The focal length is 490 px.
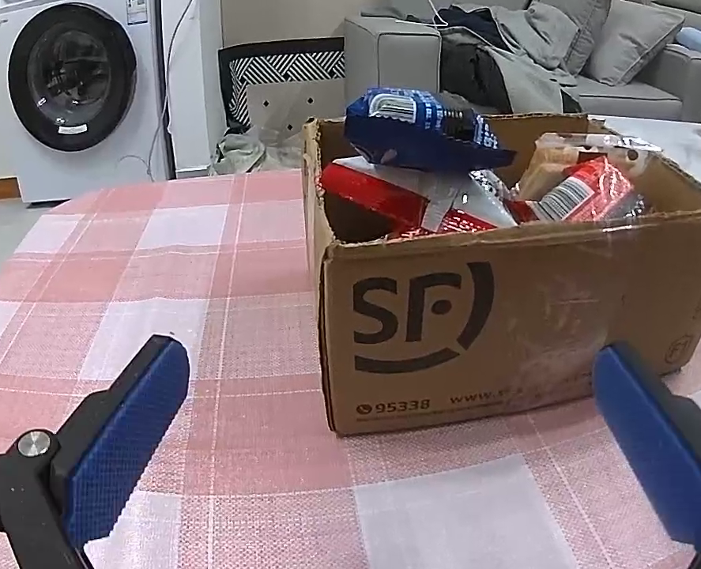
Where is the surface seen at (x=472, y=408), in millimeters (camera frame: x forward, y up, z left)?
(220, -60, -56)

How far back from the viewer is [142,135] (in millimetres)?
1466

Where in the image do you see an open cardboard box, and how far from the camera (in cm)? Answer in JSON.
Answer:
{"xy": [529, 313], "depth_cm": 18.7}

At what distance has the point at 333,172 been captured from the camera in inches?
8.27

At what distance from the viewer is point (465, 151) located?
18.5 centimetres

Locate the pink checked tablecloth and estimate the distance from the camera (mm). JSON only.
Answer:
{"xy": [213, 289], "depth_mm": 331}

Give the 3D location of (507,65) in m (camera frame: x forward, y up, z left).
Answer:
(1.318, 0.656, -0.477)

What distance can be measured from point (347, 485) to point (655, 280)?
16.3cm

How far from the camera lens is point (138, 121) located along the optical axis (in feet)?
4.714

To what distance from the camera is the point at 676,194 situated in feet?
0.738

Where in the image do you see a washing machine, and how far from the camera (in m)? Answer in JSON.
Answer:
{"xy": [79, 77], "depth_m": 1.403}

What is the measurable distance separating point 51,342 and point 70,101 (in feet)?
4.973

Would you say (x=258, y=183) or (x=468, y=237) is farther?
(x=258, y=183)

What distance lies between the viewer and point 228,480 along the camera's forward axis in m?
0.203

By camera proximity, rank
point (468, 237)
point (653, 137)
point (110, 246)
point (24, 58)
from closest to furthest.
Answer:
1. point (468, 237)
2. point (110, 246)
3. point (653, 137)
4. point (24, 58)

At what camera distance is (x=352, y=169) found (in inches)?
8.21

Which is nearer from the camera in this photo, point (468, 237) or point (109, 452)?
point (109, 452)

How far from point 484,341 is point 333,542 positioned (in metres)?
0.104

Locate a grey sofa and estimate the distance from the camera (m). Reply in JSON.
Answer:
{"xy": [621, 99], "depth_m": 1.399}

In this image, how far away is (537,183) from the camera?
0.235 meters

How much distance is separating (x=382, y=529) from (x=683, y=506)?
0.469 feet

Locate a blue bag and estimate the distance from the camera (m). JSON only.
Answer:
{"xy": [423, 132], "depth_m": 0.183}
